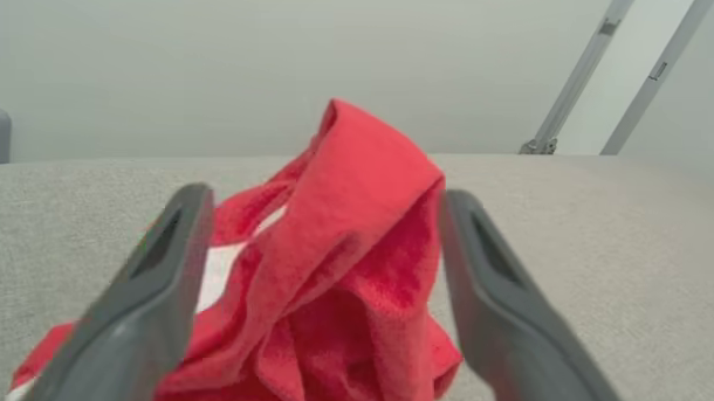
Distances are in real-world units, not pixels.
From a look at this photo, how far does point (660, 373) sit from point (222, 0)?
57.4cm

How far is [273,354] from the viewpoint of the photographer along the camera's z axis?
174mm

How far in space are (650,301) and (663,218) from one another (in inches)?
6.99

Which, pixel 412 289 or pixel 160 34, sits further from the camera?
pixel 160 34

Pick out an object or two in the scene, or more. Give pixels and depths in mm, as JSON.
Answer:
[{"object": "seat", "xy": [697, 344], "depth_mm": 389}]

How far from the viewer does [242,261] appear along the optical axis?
17.4 centimetres

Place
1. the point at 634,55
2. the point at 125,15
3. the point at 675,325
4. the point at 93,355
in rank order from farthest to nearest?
the point at 634,55, the point at 125,15, the point at 675,325, the point at 93,355

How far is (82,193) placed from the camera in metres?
0.347

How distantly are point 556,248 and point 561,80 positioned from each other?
86.0cm

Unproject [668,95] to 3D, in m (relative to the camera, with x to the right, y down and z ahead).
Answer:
(0.544, -0.185, 1.010)

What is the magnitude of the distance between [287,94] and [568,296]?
1.733ft

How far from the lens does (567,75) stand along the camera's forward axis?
1208 mm

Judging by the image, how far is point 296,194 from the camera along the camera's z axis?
159mm

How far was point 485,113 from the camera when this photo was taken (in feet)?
3.697

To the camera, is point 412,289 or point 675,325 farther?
point 675,325

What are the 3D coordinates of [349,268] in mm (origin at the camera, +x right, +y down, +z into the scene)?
(-2, 19, 162)

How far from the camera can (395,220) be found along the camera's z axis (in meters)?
0.165

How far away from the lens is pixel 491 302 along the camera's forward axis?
0.266 ft
